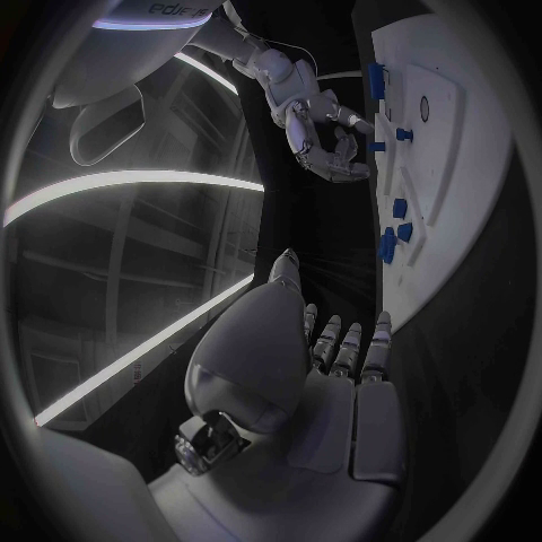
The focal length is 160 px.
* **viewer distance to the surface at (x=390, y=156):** 18.2 centimetres
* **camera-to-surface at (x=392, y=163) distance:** 18.6 centimetres
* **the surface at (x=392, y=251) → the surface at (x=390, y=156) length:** 12.5 centimetres
